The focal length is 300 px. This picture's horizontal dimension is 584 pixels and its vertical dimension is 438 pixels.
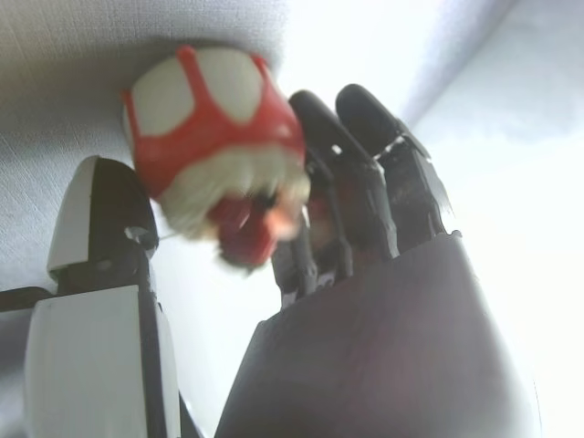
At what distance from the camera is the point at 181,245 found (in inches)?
8.24

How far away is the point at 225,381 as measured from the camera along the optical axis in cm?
17.7

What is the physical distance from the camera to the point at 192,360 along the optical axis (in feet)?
0.58

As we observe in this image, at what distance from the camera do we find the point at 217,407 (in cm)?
16.9
